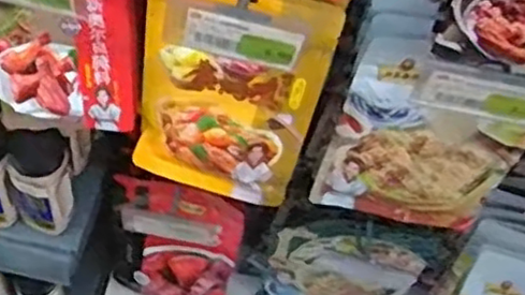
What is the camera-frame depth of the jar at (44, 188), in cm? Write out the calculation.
Edges: (41, 129), (49, 234)
Physical size across the view: about 11.3 cm
Size in pixels = sqrt((49 - 41)^2 + (234 - 129)^2) = 105 px
Focal length: about 700 px
Distance = focal length * physical size / size in pixels = 700 * 11.3 / 105 = 75.3 cm
